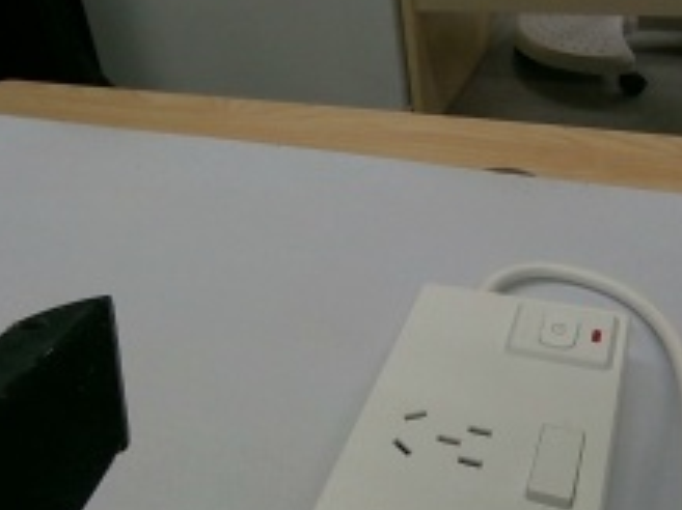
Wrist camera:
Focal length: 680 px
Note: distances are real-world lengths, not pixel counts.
Measured point to point, the spot at pixel (x=157, y=312) and the spot at pixel (x=35, y=213) are 15 centimetres apart.
Measured from the camera, the spot at pixel (x=605, y=63) is 167 centimetres away.
The z-distance from the camera to the spot at pixel (x=639, y=166) is 40 centimetres.
Seen from the camera, of the spot at pixel (x=35, y=213) and the spot at pixel (x=530, y=73) the further one is the spot at pixel (x=530, y=73).
As the crow flies, the spot at pixel (x=530, y=73) to the spot at pixel (x=605, y=63) is 22 centimetres.
Looking through the camera, the spot at pixel (x=484, y=468) is about 21 centimetres away.
